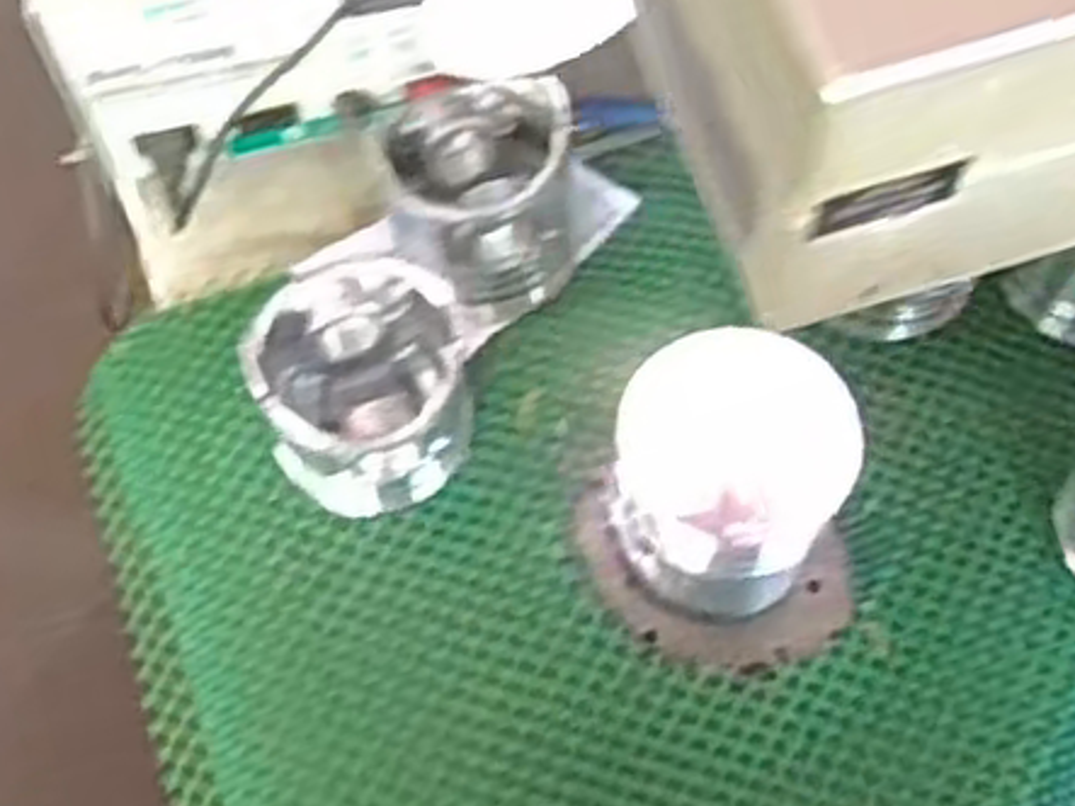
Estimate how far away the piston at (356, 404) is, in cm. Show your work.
Opposite edges: (356, 258), (356, 521)
Actual size ≈ 11.5 cm
Apparent size = 521 − 258 = 263 px
Focal length ≈ 1560 px
Depth = focal length × actual size ÷ apparent size = 1560 × 11.5 ÷ 263 = 68.2 cm
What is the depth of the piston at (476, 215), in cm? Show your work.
Opposite edges: (492, 81), (492, 317)
Actual size ≈ 11.2 cm
Apparent size = 317 − 81 = 236 px
Depth = focal length × actual size ÷ apparent size = 1560 × 11.2 ÷ 236 = 74.0 cm
